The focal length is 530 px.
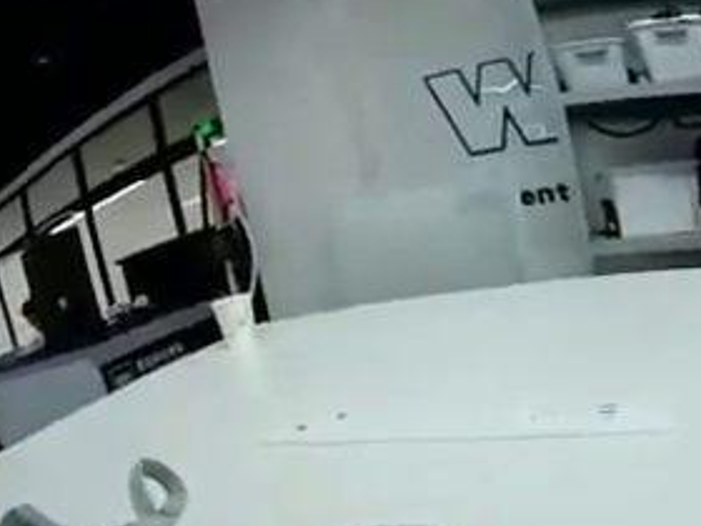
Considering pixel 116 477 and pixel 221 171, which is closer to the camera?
pixel 116 477

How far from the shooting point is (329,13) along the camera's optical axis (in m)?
2.519

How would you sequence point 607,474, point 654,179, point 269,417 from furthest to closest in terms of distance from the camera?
1. point 654,179
2. point 269,417
3. point 607,474

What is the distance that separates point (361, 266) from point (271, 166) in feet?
2.329

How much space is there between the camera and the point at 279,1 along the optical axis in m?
2.583

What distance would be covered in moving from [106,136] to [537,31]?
3447 mm

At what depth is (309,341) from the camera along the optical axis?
0.769 metres

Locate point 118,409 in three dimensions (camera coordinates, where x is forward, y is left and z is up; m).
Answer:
(0.635, 0.309, -0.182)

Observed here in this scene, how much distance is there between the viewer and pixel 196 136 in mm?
3617

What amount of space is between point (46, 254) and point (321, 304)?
148.2cm

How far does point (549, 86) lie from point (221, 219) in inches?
66.30

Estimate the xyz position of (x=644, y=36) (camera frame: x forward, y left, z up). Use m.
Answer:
(1.594, -1.035, 0.901)

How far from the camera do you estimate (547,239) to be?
8.062 ft

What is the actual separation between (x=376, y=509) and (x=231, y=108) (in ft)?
9.034

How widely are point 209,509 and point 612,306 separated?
524 millimetres

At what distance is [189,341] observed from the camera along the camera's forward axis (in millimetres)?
2415

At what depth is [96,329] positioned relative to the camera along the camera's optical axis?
2.381m

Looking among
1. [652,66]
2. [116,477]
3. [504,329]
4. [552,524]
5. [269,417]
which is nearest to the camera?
[552,524]

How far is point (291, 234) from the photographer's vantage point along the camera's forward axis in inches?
107.48

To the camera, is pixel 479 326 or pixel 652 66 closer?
pixel 479 326

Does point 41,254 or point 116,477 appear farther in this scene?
point 41,254

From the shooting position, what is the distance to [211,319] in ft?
8.492

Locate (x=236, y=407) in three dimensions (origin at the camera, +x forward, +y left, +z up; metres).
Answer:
(0.511, 0.115, -0.143)
